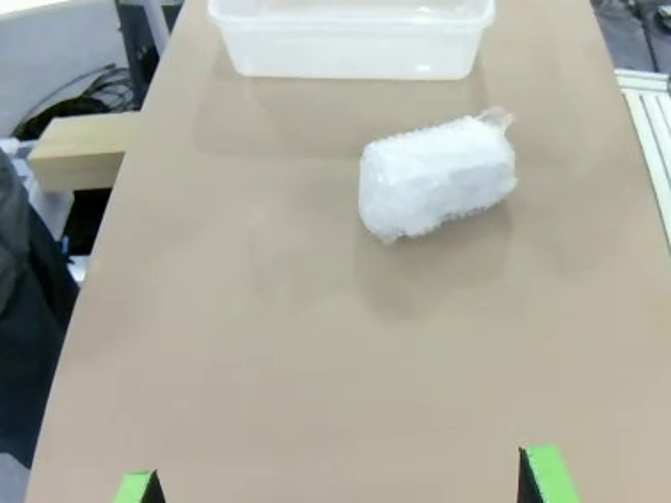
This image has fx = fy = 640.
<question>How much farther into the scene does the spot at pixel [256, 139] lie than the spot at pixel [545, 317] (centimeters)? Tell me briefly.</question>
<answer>Estimated 14.5 centimetres.</answer>
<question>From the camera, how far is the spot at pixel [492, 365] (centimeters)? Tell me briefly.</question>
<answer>54.9 centimetres or so.</answer>
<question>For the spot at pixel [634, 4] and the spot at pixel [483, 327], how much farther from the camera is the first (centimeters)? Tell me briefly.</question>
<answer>176.5 centimetres farther.</answer>
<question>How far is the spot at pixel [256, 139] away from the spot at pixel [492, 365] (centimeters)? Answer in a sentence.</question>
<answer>That's roughly 36.2 centimetres.</answer>
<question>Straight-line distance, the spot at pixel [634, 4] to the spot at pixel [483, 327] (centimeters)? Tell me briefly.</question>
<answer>approx 234.8 centimetres</answer>
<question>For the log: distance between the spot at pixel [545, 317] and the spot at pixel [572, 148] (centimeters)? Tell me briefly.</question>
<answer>Best guess: 22.7 centimetres.</answer>
